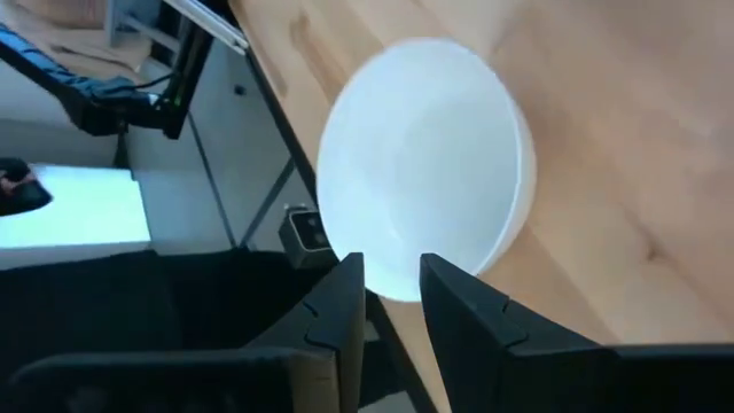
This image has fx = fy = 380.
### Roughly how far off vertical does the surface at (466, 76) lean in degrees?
21

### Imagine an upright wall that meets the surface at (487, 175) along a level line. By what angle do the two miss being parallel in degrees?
87

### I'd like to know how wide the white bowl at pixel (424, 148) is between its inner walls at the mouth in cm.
14.7

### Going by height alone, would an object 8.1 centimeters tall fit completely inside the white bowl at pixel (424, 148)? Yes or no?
No

